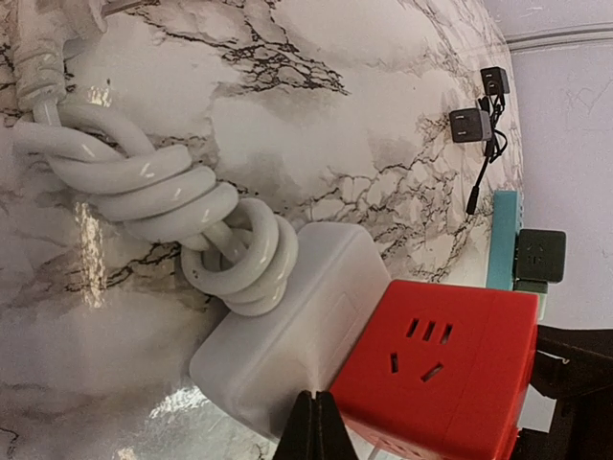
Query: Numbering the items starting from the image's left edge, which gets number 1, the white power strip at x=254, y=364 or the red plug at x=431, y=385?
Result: the white power strip
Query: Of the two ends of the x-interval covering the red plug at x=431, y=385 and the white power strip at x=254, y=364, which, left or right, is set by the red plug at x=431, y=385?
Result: right
